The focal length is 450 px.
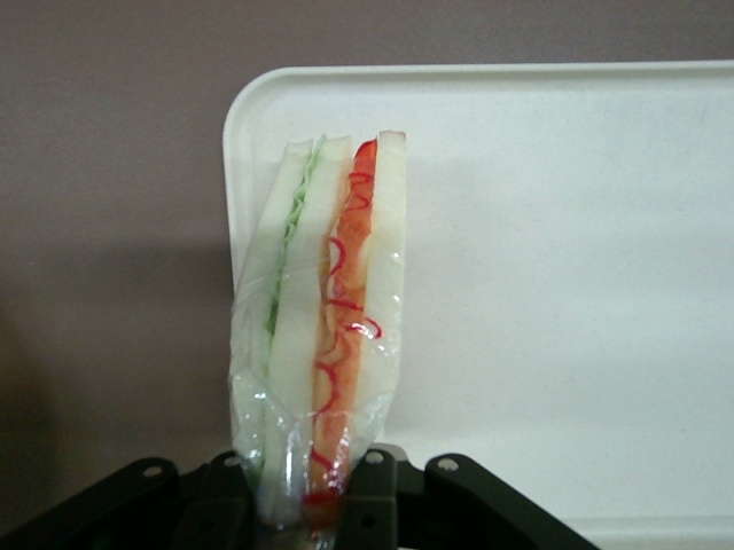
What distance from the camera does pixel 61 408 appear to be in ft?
0.815

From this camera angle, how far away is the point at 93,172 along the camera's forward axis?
0.733 feet

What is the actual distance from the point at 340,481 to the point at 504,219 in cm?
16.4

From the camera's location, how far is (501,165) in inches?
8.70

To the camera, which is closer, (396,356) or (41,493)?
(396,356)

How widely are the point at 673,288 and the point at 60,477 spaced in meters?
0.358

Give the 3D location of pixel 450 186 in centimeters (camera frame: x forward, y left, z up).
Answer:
(22.3, -4.0, 4.7)

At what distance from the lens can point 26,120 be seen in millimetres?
219

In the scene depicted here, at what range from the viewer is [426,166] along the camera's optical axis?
221 mm

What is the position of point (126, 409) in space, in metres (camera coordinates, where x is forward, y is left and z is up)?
(0.249, 0.137, -0.073)

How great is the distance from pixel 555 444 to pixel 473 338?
3.17 inches

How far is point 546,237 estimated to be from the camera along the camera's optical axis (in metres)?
0.228

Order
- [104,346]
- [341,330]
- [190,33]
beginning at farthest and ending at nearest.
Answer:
[104,346], [190,33], [341,330]

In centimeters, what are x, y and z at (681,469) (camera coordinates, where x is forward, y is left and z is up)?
(25.4, -17.9, -10.8)

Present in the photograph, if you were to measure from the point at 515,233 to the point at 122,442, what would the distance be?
24.7 centimetres

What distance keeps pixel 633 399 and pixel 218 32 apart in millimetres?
288

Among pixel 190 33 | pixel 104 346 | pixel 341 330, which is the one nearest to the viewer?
pixel 341 330

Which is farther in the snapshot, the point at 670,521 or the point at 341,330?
the point at 670,521

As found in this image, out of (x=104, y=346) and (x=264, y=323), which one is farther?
(x=104, y=346)

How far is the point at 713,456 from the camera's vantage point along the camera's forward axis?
0.252 m

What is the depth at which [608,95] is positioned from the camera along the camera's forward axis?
0.214m

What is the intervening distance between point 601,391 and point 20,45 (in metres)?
0.344

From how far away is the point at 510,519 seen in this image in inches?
3.63
